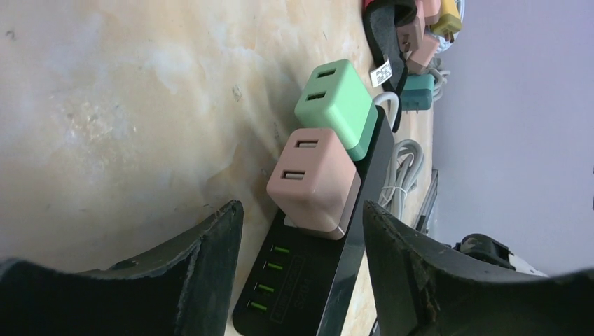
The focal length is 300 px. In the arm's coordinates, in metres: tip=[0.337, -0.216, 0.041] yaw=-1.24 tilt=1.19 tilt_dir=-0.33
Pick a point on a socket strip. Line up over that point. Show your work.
Socket strip: at (293, 301)
Going straight down, the gripper lands at: (302, 207)
Error right in the image ≈ -0.005 m
Error up in the image ≈ -0.046 m
Image right, in the arm's axes = (cos(yaw), sin(yaw)) = (cos(-1.24), sin(-1.24)) = (0.325, -0.946)
Image up, in the arm's axes = (-sin(yaw), cos(yaw)) = (0.946, 0.325)
Move = error right · image right + error up · image up = -0.005 · (0.325, -0.946) + (-0.046) · (0.946, 0.325) = (-0.045, -0.010) m
Target = tip + move = (0.337, -0.216) + (-0.045, -0.010) = (0.292, -0.226) m
Length of the move = √((-0.045)² + (-0.010)²) = 0.046 m
Lined up already (within 0.02 m)? 0.046 ≥ 0.02, so no
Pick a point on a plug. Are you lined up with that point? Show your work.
Plug: at (314, 182)
Going straight down, the gripper lands at: (302, 207)
Error right in the image ≈ -0.013 m (measured in the arm's xy plane; from this camera angle, the point appears right of the landing spot)
Error up in the image ≈ 0.015 m
Image right, in the arm's axes = (cos(yaw), sin(yaw)) = (cos(-1.24), sin(-1.24)) = (0.325, -0.946)
Image up, in the arm's axes = (-sin(yaw), cos(yaw)) = (0.946, 0.325)
Move = error right · image right + error up · image up = -0.013 · (0.325, -0.946) + 0.015 · (0.946, 0.325) = (0.010, 0.017) m
Target = tip + move = (0.337, -0.216) + (0.010, 0.017) = (0.347, -0.199) m
Length of the move = √(0.010² + 0.017²) = 0.01972 m
Lined up (within 0.02 m)? 0.01972 < 0.02, so yes
